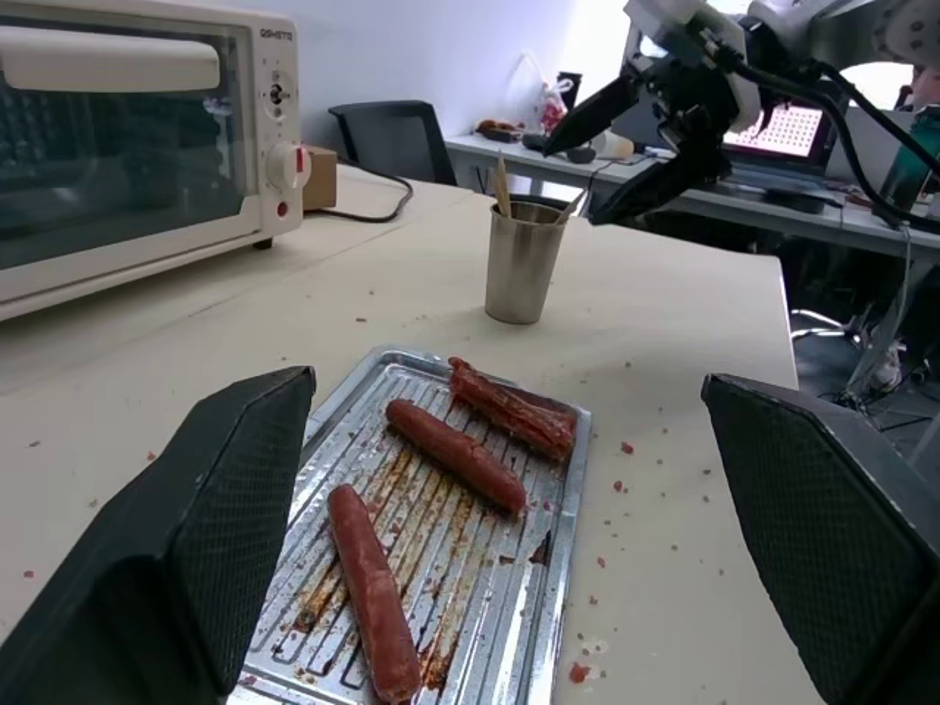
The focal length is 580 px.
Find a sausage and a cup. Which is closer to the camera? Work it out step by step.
Sausage: at (370, 580), depth ~ 21.0 cm
Cup: at (526, 238), depth ~ 41.9 cm
Comparison: 21.0 < 41.9
Closer: sausage
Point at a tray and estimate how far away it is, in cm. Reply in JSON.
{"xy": [481, 576], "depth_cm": 23.7}
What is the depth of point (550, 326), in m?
0.47
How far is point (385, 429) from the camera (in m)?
0.31
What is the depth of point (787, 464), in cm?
7.7
